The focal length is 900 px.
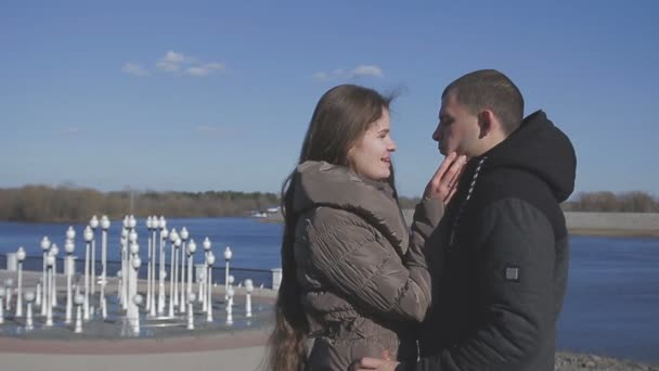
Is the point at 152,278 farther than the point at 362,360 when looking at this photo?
Yes

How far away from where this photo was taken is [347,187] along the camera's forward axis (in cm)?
280

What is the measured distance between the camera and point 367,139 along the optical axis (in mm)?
3004

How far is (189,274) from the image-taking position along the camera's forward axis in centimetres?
1563

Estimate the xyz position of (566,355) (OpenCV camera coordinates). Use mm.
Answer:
(3585, 2568, 13555)

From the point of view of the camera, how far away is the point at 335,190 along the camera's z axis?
280 centimetres

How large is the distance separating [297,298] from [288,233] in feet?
0.75

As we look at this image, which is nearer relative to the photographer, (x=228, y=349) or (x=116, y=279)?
(x=228, y=349)

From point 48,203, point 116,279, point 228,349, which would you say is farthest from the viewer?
point 48,203

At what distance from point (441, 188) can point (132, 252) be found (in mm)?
11807

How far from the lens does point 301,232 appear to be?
9.46 ft

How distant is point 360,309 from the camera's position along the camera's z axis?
2.78 metres

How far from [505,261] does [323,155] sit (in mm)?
851

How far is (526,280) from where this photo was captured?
2.39 metres

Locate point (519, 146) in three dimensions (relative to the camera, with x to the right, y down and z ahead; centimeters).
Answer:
(55, -11, 260)

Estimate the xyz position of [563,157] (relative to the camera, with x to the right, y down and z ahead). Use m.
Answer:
(0.70, -0.08, 2.67)

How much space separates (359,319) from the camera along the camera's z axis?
9.11 ft

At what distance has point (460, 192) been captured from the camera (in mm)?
2727

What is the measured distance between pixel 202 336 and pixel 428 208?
10.3 meters

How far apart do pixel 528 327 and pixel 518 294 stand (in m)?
0.09

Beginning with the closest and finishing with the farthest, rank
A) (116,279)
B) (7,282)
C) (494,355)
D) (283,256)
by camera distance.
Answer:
(494,355) → (283,256) → (7,282) → (116,279)

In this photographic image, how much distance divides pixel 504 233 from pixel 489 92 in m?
0.50
